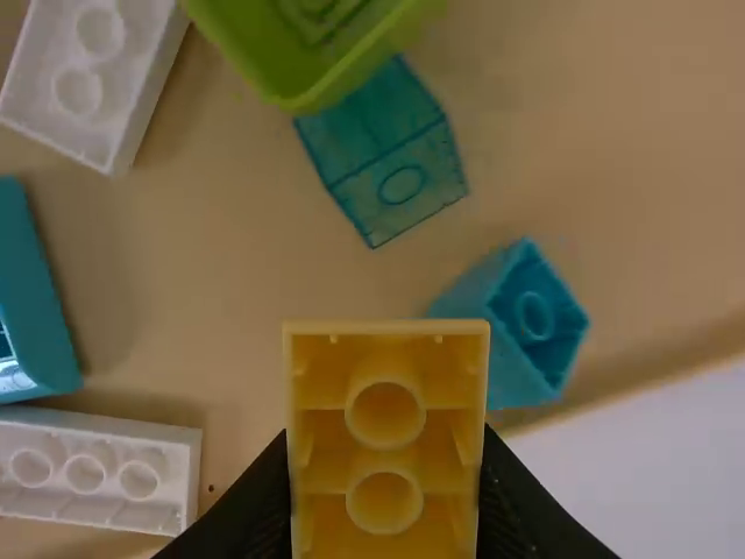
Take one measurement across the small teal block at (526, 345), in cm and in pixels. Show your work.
True span ≈ 4.2 cm
Edges: (475, 266), (559, 395)
Span in the image = sqrt((559 - 475)^2 + (395 - 266)^2) = 154 px
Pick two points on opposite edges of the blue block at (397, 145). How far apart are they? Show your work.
True span ≈ 3.4 cm
Edges: (328, 189), (446, 116)
Span in the image = sqrt((446 - 328)^2 + (189 - 116)^2) = 139 px
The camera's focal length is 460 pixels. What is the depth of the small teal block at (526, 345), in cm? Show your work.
Depth = focal length * true span / span in the image = 460 * 4.2 / 154 = 12.5 cm
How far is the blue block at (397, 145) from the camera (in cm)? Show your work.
Depth = focal length * true span / span in the image = 460 * 3.4 / 139 = 11.3 cm
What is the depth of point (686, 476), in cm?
15.1
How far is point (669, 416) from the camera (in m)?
0.147
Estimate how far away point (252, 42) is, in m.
0.099
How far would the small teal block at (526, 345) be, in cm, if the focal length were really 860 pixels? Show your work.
Depth = focal length * true span / span in the image = 860 * 4.2 / 154 = 23.5 cm
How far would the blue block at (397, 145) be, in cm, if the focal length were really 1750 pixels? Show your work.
Depth = focal length * true span / span in the image = 1750 * 3.4 / 139 = 42.8 cm
